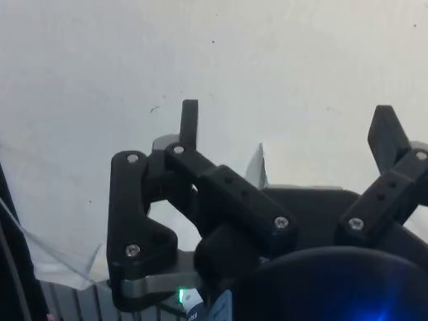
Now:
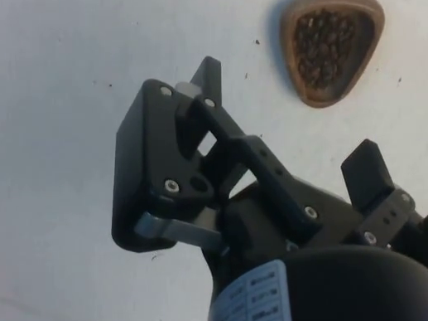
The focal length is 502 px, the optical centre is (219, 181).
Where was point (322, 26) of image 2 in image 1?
out of view
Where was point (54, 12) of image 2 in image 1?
out of view
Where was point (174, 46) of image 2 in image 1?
out of view
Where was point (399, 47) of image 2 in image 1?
out of view
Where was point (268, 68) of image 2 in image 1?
out of view
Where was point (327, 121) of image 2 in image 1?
out of view
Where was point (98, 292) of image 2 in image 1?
[107, 149]
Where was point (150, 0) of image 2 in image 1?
out of view
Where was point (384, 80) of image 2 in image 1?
out of view
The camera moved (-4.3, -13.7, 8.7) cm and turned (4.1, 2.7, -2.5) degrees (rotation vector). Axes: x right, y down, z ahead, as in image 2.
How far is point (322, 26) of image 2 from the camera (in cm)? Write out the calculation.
Same point in image 1: out of view, so can't triangulate
Depth: about 38.0 cm
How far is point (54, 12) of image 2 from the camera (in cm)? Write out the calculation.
Same point in image 1: out of view, so can't triangulate
Depth: about 38.8 cm
